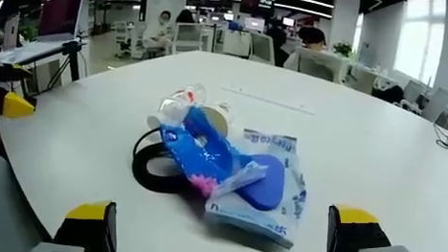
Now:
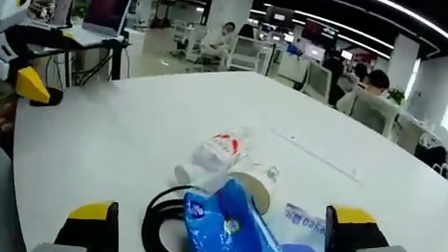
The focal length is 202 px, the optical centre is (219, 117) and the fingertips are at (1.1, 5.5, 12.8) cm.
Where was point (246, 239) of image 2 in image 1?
[215, 147]
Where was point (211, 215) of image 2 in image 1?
[182, 137]
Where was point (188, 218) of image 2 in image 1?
[166, 143]
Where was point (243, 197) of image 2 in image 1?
[204, 117]
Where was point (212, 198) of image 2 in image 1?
[180, 126]
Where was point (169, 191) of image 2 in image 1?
[147, 134]
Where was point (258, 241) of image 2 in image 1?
[225, 146]
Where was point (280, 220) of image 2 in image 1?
[241, 141]
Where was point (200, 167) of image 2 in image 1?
[166, 117]
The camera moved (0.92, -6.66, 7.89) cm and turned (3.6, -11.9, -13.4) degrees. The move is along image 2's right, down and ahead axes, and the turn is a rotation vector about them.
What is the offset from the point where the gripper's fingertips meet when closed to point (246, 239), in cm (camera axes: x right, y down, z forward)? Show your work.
Same point in image 1: (215, 147)
Lens distortion: too large to triangulate
Depth by eye ≈ 17.8 cm
Right of the camera ≈ 2.8 cm
Down from the camera ≈ 12.4 cm
Offset = (right, down, depth) − fingertips = (2.8, 12.4, 17.8) − (1.1, 5.5, 12.8) = (1.7, 6.9, 5.0) cm
Is that point where the fingertips would close? no
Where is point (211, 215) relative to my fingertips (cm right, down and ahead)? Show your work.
Same point in image 1: (182, 137)
Lens distortion: too large to triangulate
Depth by eye ≈ 20.1 cm
Right of the camera ≈ -0.9 cm
Down from the camera ≈ 10.6 cm
Offset = (right, down, depth) − fingertips = (-0.9, 10.6, 20.1) − (1.1, 5.5, 12.8) = (-2.0, 5.1, 7.3) cm
Is that point where the fingertips would close? no
